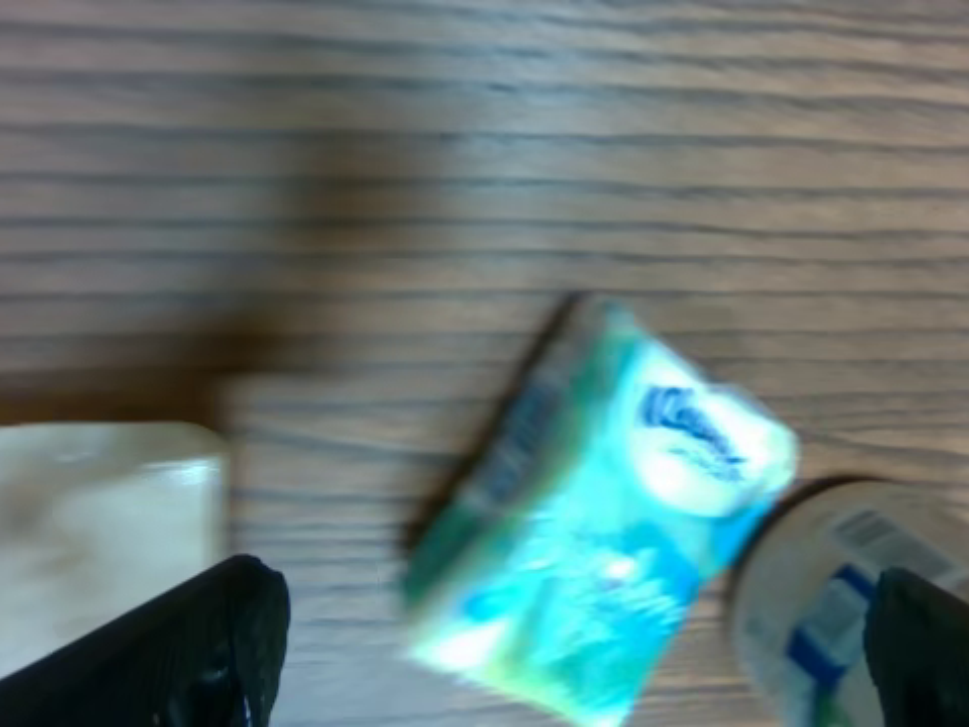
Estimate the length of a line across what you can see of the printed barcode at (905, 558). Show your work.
Real span ≈ 2.7 cm
Edges: (845, 518), (941, 582)
Span in the image = sqrt((941 - 845)^2 + (582 - 518)^2) = 115 px
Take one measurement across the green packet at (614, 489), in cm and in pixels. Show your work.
Real span ≈ 7.1 cm
Edges: (481, 683), (697, 371)
Span in the image = sqrt((697 - 481)^2 + (683 - 371)^2) = 379 px
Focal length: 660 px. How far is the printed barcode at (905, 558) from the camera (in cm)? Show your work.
Distance from the camera = focal length * real span / span in the image = 660 * 2.7 / 115 = 15.5 cm
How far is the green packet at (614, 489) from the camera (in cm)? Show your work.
Distance from the camera = focal length * real span / span in the image = 660 * 7.1 / 379 = 12.4 cm
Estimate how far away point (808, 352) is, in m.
0.159
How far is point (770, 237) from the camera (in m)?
0.148
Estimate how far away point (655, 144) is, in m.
0.136
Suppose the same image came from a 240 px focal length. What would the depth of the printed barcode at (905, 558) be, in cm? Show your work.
Distance from the camera = focal length * real span / span in the image = 240 * 2.7 / 115 = 5.6 cm
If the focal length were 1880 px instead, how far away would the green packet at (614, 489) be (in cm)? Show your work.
Distance from the camera = focal length * real span / span in the image = 1880 * 7.1 / 379 = 35.2 cm
